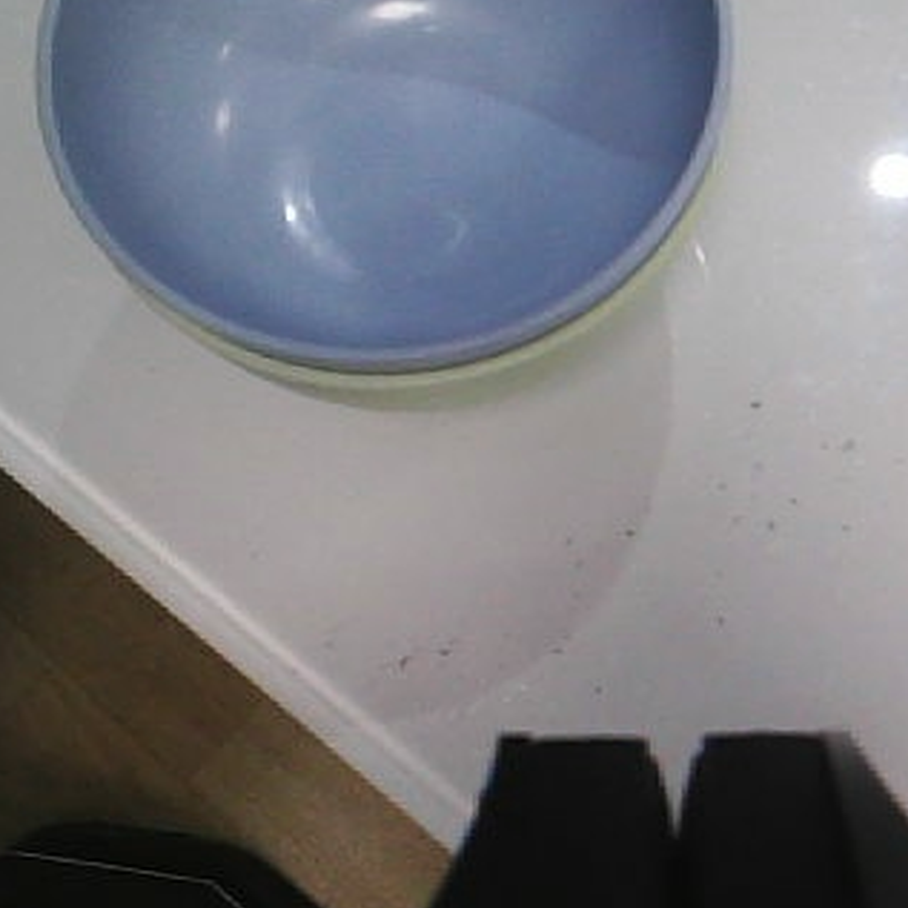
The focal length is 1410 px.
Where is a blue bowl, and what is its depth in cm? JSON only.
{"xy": [388, 64], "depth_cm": 33.9}
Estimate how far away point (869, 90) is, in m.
0.362
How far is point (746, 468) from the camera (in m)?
0.325
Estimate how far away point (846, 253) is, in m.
0.345
